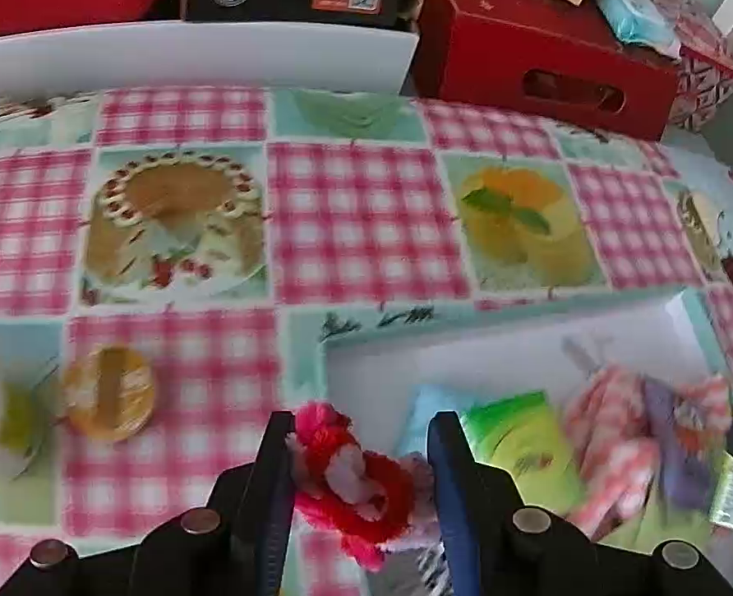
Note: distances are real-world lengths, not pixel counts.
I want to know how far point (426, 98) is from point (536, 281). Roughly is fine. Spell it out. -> Two hundred forty-eight millimetres.
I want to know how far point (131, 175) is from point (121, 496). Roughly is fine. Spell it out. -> One hundred ninety-seven millimetres.
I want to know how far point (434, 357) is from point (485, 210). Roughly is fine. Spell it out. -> One hundred twenty-four millimetres.
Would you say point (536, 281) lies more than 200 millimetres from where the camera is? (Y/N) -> Y.
